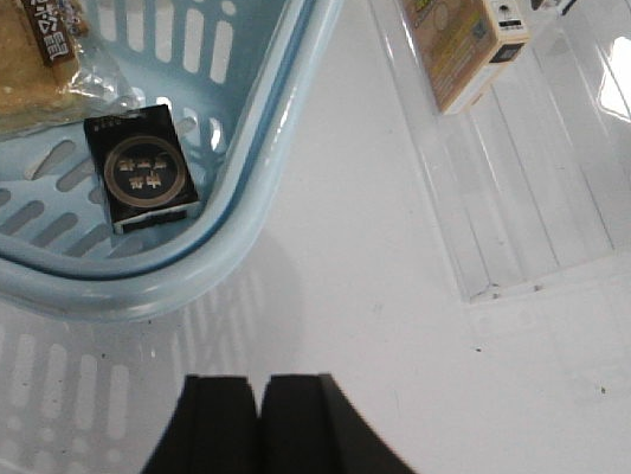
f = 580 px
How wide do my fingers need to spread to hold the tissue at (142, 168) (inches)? The real-world width of the tissue at (142, 168) is close to 2.1 inches.
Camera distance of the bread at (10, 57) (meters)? The bread at (10, 57) has a depth from the camera of 0.350 meters.
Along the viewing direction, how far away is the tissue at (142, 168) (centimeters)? Measured from the camera, the tissue at (142, 168) is 36.2 centimeters away.
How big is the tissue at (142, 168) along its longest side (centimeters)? Measured along its longest side, the tissue at (142, 168) is about 7.5 centimeters.
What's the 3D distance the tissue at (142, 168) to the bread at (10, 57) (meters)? Between the tissue at (142, 168) and the bread at (10, 57), the distance is 0.100 meters.
